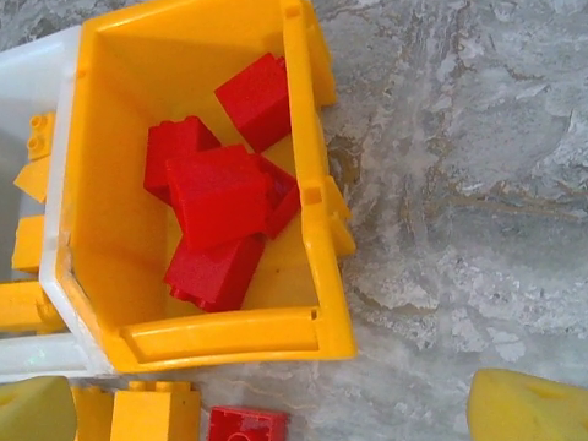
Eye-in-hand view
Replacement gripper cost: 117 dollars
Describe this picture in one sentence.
A yellow bin holding red toy bricks sits beside a white bin with yellow bricks on a grey, marbled surface, with more bricks in front and two yellow gripper fingers at the bottom corners.
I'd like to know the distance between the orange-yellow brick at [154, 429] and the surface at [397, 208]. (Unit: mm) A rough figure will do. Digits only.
160
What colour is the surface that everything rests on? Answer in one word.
Grey
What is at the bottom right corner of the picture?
A yellow gripper finger
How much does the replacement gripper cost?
117 dollars
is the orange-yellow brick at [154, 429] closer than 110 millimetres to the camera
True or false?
false
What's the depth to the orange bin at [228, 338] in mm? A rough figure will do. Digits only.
213
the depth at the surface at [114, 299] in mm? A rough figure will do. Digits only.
224
